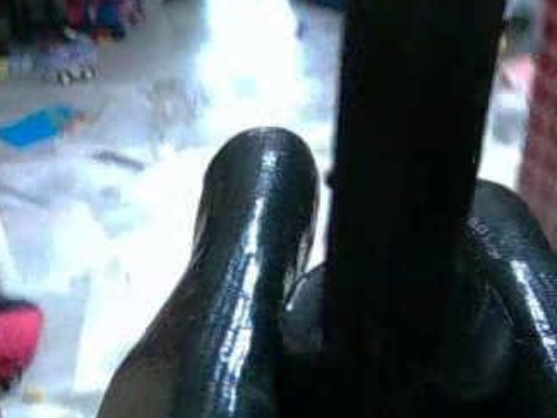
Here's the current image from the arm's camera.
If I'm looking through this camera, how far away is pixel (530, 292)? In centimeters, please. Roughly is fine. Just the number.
7

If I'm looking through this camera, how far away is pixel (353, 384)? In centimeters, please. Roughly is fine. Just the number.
6

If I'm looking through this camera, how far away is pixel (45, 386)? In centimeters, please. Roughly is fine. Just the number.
126

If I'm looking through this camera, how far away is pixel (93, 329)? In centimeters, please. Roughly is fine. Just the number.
139

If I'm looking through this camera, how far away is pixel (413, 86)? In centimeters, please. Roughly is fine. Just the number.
6

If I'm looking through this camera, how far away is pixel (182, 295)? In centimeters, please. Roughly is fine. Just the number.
7

